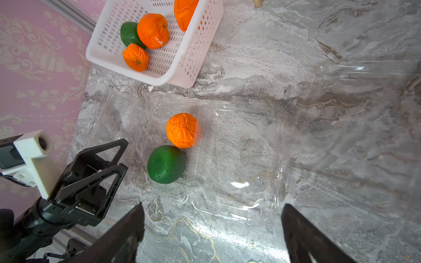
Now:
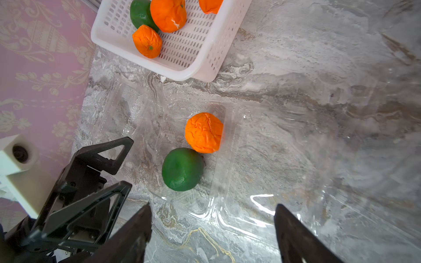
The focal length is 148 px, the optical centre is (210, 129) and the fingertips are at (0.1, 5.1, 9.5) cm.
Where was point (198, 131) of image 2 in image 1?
[176, 128]
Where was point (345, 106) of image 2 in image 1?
[295, 99]
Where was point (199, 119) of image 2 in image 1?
[177, 118]
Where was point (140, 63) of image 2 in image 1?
[129, 75]
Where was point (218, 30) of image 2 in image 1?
[187, 42]
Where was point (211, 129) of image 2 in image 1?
[188, 126]
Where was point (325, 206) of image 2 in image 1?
[284, 183]
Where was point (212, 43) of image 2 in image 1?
[184, 53]
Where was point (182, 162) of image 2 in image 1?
[164, 156]
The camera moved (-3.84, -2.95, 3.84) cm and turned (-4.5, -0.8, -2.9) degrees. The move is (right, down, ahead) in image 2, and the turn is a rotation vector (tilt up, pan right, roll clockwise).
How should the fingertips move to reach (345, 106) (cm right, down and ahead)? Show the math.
In image 1: (295, 99)
Lens distortion: small
Corrected for the turn = (295, 99) rotated by (4.5, 0.8, 2.9) degrees = (301, 91)
Disparity in x = 301 - 345 = -44 px
Pixels from centre = 301 - 210 = 91 px
Depth = (focal length · move right - pixels from centre · move ahead) / disparity = (148 · (-3.84) - 91 · 3.84) / (-44) = (-568.32 - 349.44) / (-44) = -917.76 / (-44) = 20.9 cm
Right of the camera ≈ 19.1 cm
Down from the camera ≈ -3.0 cm
From the fingertips = (right, down, depth) - fingertips = (19.1, -3.0, 20.9) - (0.1, 5.1, 9.5) = (19.0, -8.1, 11.4) cm
Between the fingers? no
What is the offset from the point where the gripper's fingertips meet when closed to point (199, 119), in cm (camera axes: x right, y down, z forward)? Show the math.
In image 1: (177, 118)
Lens distortion: small
Corrected for the turn = (177, 118) rotated by (4.5, 0.8, 2.9) degrees = (180, 105)
Disparity in x = 180 - 199 = -19 px
Pixels from centre = 180 - 210 = -30 px
Depth = (focal length · move right - pixels from centre · move ahead) / disparity = (148 · (-3.84) - (-30) · 3.84) / (-19) = (-568.32 - (-115.2)) / (-19) = -453.12 / (-19) = 23.8 cm
Right of the camera = (x - centre x) · depth / focal length = (199 - 210) · 23.8 / 148 = -1.8 cm
Down from the camera = (y - centre y) · depth / focal length = (119 - 129) · 23.8 / 148 = -1.6 cm
From the fingertips = (right, down, depth) - fingertips = (-1.8, -1.6, 23.8) - (0.1, 5.1, 9.5) = (-1.9, -6.7, 14.3) cm
Between the fingers? no
